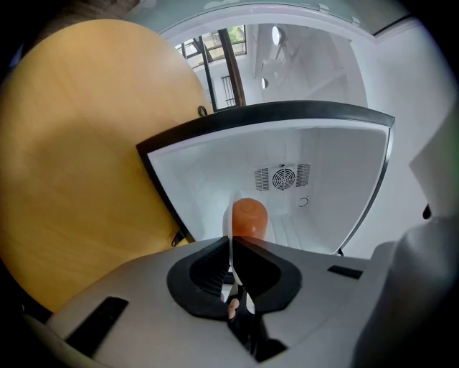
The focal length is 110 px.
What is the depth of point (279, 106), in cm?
9.7
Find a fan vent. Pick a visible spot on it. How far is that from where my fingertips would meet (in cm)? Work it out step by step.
Where the fingertips would meet: pixel (237, 233), depth ≈ 11.0 cm
Fan vent: pixel (282, 177), depth ≈ 34.9 cm
Forward = object depth - fingertip depth = 34.9 - 11.0 = 23.9 cm
Right of the fingertips ≈ 17.0 cm
Down from the fingertips ≈ -7.5 cm
Straight-line distance = √(forward² + right² + down²) = √(23.9² + 17.0² + (-7.5)²) = 30.3 cm
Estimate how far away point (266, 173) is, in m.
0.354
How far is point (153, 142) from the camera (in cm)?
13.7
